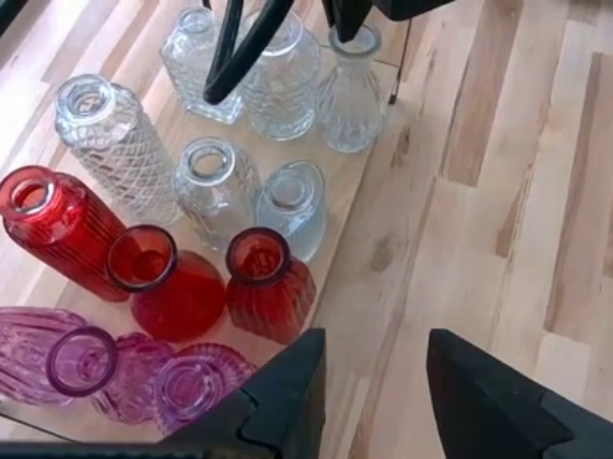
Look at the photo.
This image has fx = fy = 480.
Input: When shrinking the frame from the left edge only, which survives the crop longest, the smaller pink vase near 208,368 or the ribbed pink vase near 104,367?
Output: the smaller pink vase
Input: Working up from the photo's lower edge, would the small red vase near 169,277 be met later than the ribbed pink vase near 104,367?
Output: yes
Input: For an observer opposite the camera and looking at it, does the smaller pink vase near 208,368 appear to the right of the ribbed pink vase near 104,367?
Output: no
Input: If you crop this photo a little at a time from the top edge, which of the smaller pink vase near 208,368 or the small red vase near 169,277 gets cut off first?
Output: the small red vase
